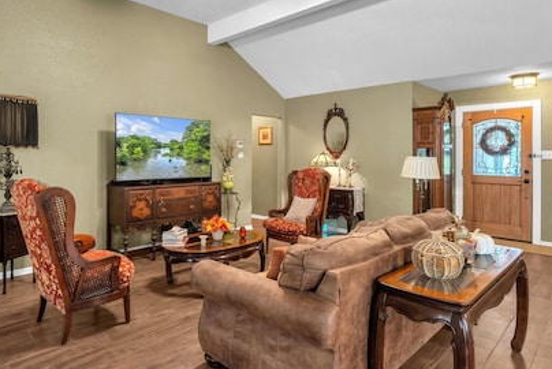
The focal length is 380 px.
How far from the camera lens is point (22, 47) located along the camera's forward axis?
3.69m

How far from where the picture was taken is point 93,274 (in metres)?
2.61

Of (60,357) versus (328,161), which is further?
(328,161)

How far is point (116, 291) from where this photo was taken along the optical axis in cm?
277

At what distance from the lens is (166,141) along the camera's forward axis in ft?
15.9

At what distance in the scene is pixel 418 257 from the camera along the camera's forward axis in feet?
6.57

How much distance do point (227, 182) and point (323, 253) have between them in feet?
13.3

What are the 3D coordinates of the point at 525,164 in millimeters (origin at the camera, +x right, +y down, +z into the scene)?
(3690, -331, 6121)

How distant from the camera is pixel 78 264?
98.0 inches

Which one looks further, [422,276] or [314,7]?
[314,7]

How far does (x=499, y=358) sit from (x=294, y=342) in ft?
5.32

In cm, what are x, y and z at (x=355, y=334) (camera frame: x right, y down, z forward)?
(36, 70, 188)

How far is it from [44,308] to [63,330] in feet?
1.32

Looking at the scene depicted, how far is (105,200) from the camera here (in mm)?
4553

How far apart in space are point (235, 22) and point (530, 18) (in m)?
3.44

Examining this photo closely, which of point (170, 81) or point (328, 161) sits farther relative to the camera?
point (328, 161)

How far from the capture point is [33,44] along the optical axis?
3772mm

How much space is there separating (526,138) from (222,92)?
467 cm

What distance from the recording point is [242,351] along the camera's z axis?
2.10m

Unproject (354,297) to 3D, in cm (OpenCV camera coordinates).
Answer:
(35, 51, 182)

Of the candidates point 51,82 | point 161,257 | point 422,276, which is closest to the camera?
point 422,276

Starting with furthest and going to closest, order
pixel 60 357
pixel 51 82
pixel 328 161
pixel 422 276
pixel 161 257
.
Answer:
pixel 328 161
pixel 161 257
pixel 51 82
pixel 60 357
pixel 422 276

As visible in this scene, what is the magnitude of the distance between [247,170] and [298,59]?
2016 millimetres
